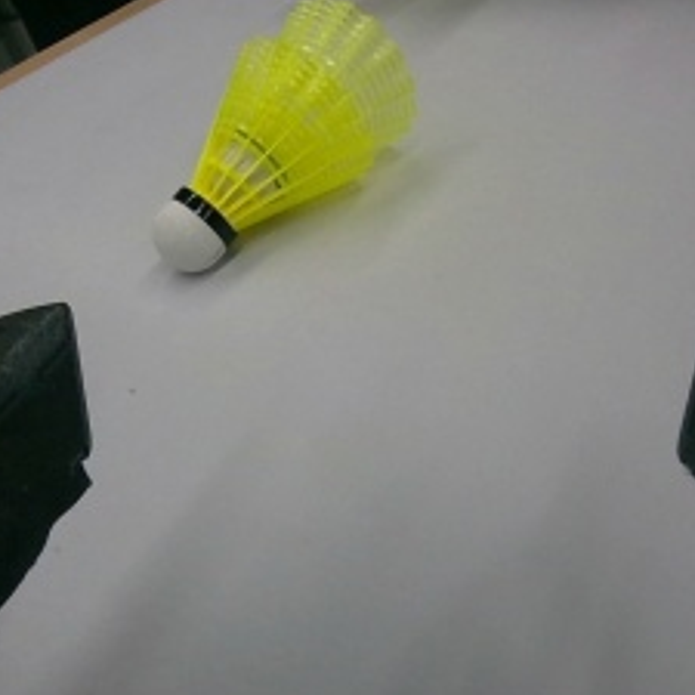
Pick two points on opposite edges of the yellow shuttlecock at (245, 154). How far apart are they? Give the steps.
True span ≈ 11.2 cm
Endpoints: (154, 227), (392, 40)
Apparent span = √((392 − 154)² + (227 − 40)²) = 303 px
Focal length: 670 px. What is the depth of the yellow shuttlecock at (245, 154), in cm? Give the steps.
Distance from the camera = focal length × true span ÷ apparent span = 670 × 11.2 ÷ 303 = 24.8 cm
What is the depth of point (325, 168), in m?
0.251
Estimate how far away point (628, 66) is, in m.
0.305
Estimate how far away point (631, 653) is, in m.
0.131
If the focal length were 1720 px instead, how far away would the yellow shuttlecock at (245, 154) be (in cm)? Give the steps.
Distance from the camera = focal length × true span ÷ apparent span = 1720 × 11.2 ÷ 303 = 63.6 cm
